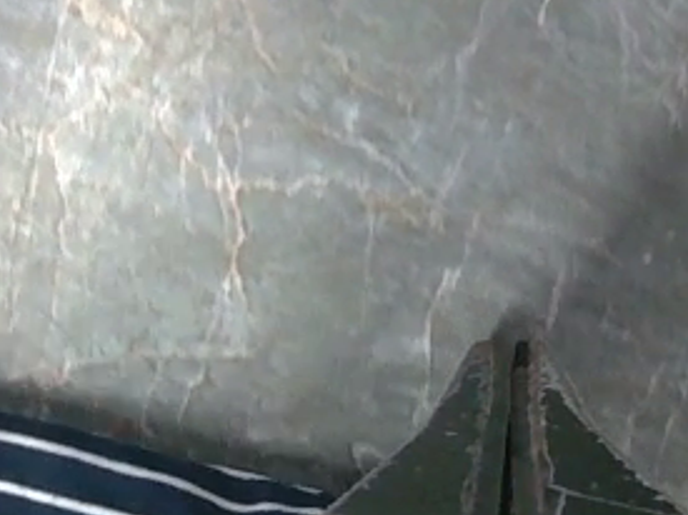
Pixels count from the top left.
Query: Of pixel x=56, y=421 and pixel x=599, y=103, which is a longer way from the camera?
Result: Pixel x=56, y=421.
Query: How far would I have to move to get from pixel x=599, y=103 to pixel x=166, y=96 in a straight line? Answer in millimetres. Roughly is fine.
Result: Approx. 58 millimeters.
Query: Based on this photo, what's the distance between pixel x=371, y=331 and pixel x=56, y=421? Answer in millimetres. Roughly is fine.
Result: Approx. 48 millimeters.
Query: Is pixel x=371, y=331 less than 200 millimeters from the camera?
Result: Yes.
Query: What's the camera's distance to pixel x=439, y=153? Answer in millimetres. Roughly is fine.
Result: Approx. 147 millimeters.
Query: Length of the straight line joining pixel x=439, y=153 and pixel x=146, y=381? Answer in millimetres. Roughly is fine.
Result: Approx. 53 millimeters.
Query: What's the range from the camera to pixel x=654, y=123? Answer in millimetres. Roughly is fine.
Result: Approx. 141 millimeters.
